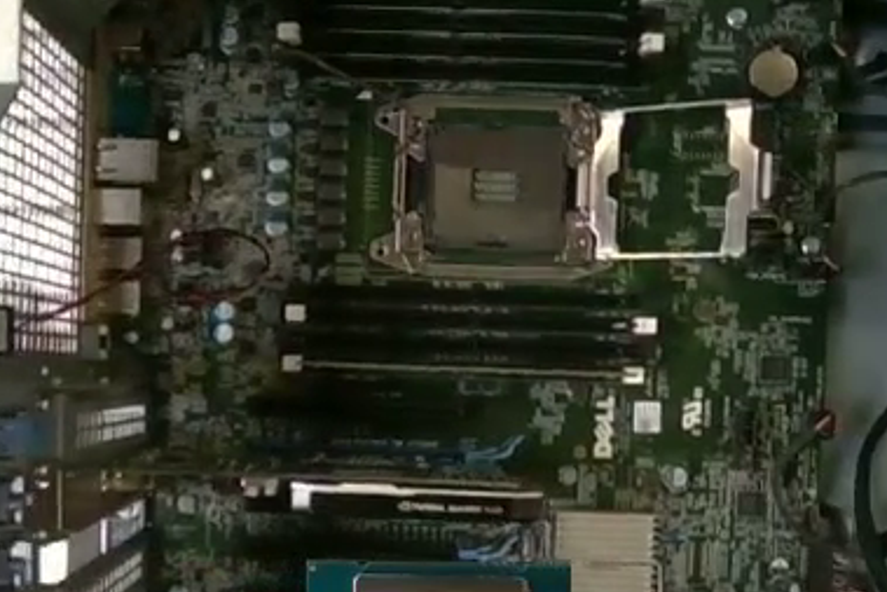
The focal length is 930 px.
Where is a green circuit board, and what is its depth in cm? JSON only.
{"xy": [670, 438], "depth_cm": 39.4}
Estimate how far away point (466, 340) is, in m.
0.392
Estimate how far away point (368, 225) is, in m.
0.392
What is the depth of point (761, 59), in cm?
38.2
